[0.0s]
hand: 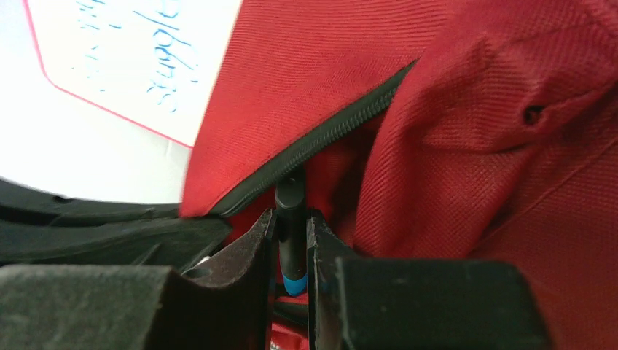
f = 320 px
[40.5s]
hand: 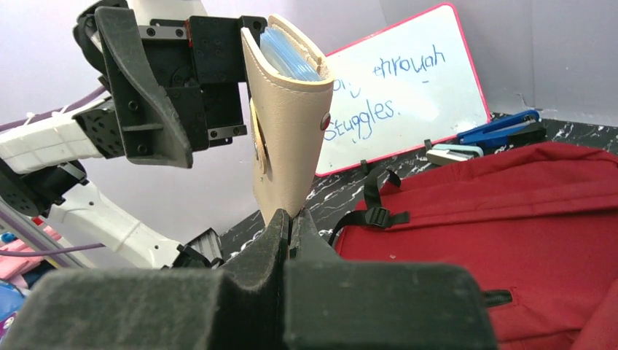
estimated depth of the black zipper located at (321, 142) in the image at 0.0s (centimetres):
10.6
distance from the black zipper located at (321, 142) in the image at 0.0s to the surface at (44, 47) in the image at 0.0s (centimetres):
53.9
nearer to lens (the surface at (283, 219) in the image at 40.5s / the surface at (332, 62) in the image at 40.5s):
surface at (283, 219) in the image at 40.5s
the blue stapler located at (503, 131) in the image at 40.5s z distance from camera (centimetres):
62.1
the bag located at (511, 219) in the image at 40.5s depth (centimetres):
40.3
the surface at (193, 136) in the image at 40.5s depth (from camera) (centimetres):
24.5
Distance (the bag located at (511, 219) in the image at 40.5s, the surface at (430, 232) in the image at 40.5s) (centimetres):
10.1
